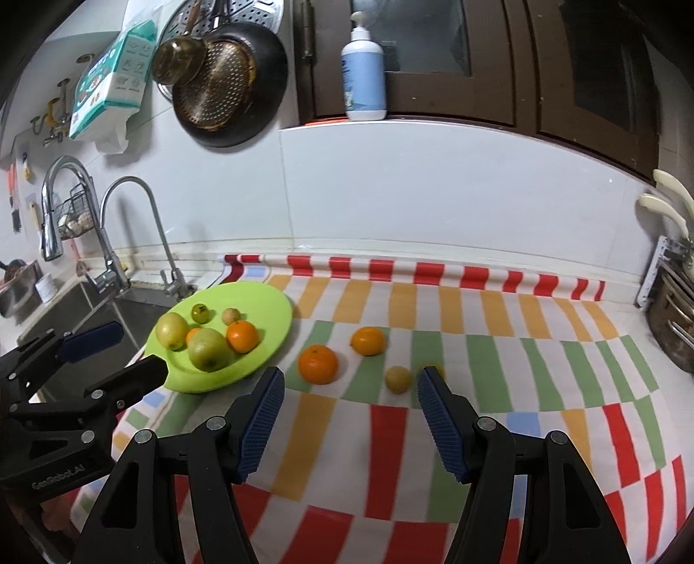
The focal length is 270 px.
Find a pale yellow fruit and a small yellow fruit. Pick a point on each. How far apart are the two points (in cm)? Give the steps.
Pale yellow fruit: at (172, 328), depth ~ 28.8 cm
Small yellow fruit: at (398, 378), depth ~ 24.5 cm
Offset across the image ~ 27.8 cm
Depth offset = 28.8 - 24.5 = 4.3 cm
Straight-line distance = sqrt(offset across the image**2 + depth offset**2) = sqrt(27.8**2 + 4.3**2) = 28.1 cm
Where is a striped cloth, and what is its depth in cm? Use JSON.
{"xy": [350, 482], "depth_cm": 17.9}
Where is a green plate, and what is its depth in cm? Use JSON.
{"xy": [261, 304], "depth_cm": 37.3}
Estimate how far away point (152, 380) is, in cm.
10.9
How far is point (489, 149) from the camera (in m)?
0.29
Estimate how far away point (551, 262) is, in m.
0.36
